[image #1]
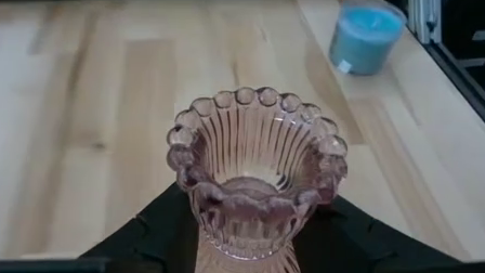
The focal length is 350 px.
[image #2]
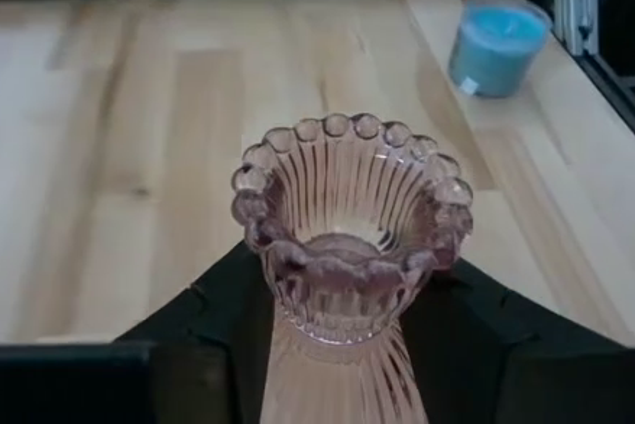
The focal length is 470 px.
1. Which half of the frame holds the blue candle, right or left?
Right
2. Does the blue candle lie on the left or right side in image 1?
Right
